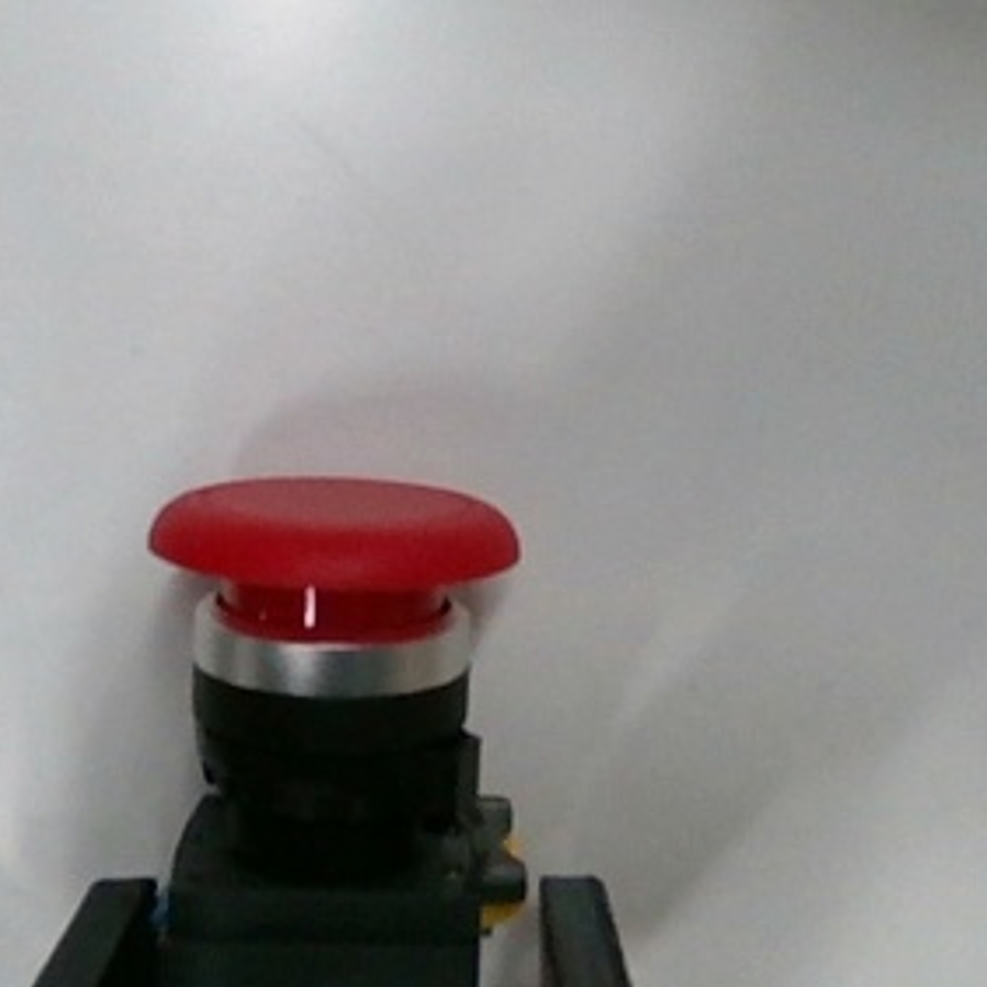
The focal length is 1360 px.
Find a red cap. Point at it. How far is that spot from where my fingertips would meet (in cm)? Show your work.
Where the fingertips would meet: at (345, 946), depth ≈ 16.4 cm
Red cap: at (323, 554), depth ≈ 13.2 cm
Forward = object depth − fingertip depth = 13.2 − 16.4 = -3.2 cm
Right of the fingertips ≈ 0.0 cm
Down from the fingertips ≈ -5.0 cm
Straight-line distance = √(forward² + right² + down²) = √((-3.2)² + 0.0² + (-5.0)²) = 5.9 cm
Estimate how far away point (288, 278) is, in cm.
16.1
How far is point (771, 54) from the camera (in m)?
0.16
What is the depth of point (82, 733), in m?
0.17
